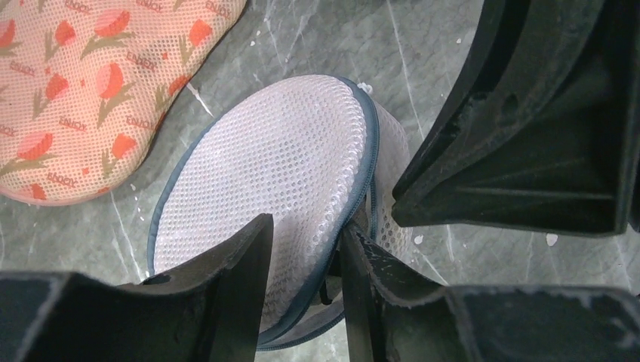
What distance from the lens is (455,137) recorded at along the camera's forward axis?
116 millimetres

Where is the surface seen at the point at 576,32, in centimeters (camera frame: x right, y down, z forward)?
(5.1, -3.0, 6.3)

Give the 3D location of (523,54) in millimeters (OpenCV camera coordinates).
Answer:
(51, -32, 80)

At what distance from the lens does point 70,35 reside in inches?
10.34

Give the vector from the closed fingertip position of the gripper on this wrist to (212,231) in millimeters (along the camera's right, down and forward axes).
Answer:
(-50, 8, 23)

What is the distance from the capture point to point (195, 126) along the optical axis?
0.30 metres

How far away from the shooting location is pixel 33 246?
0.31 meters

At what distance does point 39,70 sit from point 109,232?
0.15 meters

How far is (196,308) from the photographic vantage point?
0.07 meters

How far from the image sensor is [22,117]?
0.27m

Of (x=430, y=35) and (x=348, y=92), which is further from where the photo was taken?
(x=430, y=35)

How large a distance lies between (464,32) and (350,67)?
0.10 meters

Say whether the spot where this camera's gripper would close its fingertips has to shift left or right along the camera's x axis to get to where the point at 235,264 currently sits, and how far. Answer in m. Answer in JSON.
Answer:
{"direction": "left", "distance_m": 0.018}

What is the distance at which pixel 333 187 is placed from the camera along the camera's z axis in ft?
0.46

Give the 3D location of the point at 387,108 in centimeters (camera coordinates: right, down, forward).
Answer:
(5.9, -6.4, 28.0)

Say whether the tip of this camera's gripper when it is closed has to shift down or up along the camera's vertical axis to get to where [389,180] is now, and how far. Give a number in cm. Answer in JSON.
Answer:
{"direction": "up", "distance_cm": 1.9}

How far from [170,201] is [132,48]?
14.9cm

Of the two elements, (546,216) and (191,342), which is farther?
(546,216)

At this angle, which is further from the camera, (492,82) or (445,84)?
(445,84)

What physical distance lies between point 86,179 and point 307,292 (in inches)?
9.32

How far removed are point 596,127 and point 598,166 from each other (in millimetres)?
15

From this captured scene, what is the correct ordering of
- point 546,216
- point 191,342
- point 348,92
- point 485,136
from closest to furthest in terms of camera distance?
point 191,342 → point 485,136 → point 546,216 → point 348,92

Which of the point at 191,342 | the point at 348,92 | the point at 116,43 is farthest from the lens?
the point at 116,43

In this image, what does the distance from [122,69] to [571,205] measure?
0.994ft

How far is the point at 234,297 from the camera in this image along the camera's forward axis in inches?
3.71

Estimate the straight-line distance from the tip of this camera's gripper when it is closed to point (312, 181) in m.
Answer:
0.02

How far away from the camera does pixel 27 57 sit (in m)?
0.27
